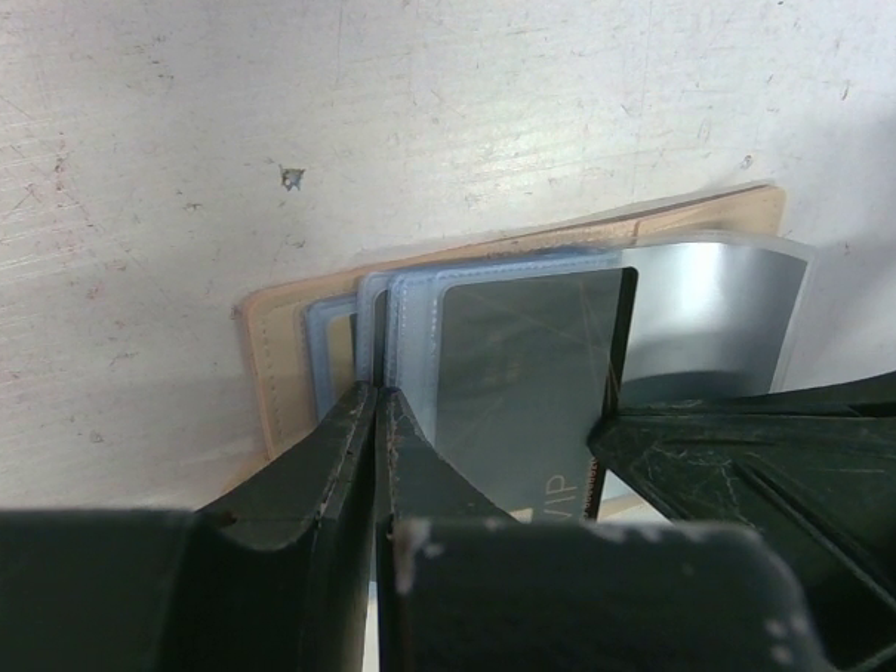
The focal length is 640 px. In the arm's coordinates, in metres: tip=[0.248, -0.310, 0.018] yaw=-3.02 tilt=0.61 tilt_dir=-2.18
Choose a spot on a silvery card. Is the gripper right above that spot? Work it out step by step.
Silvery card: pixel (714, 310)
Where the gripper would land: (362, 380)
Error right in the picture ≈ 0.116 m
Error up in the picture ≈ -0.002 m
Picture right, in the arm's axes = (cos(yaw), sin(yaw)) = (cos(-3.02), sin(-3.02)) = (-0.993, -0.121)
Picture up, in the arm's axes = (-sin(yaw), cos(yaw)) = (0.121, -0.993)
Move = error right · picture right + error up · picture up = 0.116 · (-0.993, -0.121) + (-0.002) · (0.121, -0.993) = (-0.115, -0.012) m
Target = tip + move = (0.248, -0.310) + (-0.115, -0.012) = (0.133, -0.322) m
Length of the move = √((-0.115)² + (-0.012)²) = 0.116 m
Lined up (within 0.02 m)? 0.116 ≥ 0.02, so no
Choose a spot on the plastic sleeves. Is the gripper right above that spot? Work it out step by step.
Plastic sleeves: pixel (410, 295)
Where the gripper would land: (362, 380)
Error right in the picture ≈ 0.012 m
Error up in the picture ≈ 0.022 m
Picture right, in the arm's axes = (cos(yaw), sin(yaw)) = (cos(-3.02), sin(-3.02)) = (-0.993, -0.121)
Picture up, in the arm's axes = (-sin(yaw), cos(yaw)) = (0.121, -0.993)
Move = error right · picture right + error up · picture up = 0.012 · (-0.993, -0.121) + 0.022 · (0.121, -0.993) = (-0.009, -0.023) m
Target = tip + move = (0.248, -0.310) + (-0.009, -0.023) = (0.239, -0.333) m
Length of the move = √((-0.009)² + (-0.023)²) = 0.025 m
Lined up (within 0.02 m)? 0.025 ≥ 0.02, so no
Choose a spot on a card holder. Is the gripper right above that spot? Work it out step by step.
Card holder: pixel (274, 361)
Where the gripper would land: (362, 380)
Error right in the picture ≈ -0.021 m
Error up in the picture ≈ 0.009 m
Picture right, in the arm's axes = (cos(yaw), sin(yaw)) = (cos(-3.02), sin(-3.02)) = (-0.993, -0.121)
Picture up, in the arm's axes = (-sin(yaw), cos(yaw)) = (0.121, -0.993)
Move = error right · picture right + error up · picture up = -0.021 · (-0.993, -0.121) + 0.009 · (0.121, -0.993) = (0.022, -0.006) m
Target = tip + move = (0.248, -0.310) + (0.022, -0.006) = (0.270, -0.316) m
Length of the move = √(0.022² + (-0.006)²) = 0.023 m
Lined up (within 0.02 m)? 0.023 ≥ 0.02, so no
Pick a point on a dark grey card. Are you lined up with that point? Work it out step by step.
Dark grey card: pixel (514, 376)
Where the gripper would land: (362, 380)
Error right in the picture ≈ 0.041 m
Error up in the picture ≈ -0.006 m
Picture right, in the arm's axes = (cos(yaw), sin(yaw)) = (cos(-3.02), sin(-3.02)) = (-0.993, -0.121)
Picture up, in the arm's axes = (-sin(yaw), cos(yaw)) = (0.121, -0.993)
Move = error right · picture right + error up · picture up = 0.041 · (-0.993, -0.121) + (-0.006) · (0.121, -0.993) = (-0.041, 0.001) m
Target = tip + move = (0.248, -0.310) + (-0.041, 0.001) = (0.207, -0.309) m
Length of the move = √((-0.041)² + 0.001²) = 0.041 m
Lined up (within 0.02 m)? 0.041 ≥ 0.02, so no
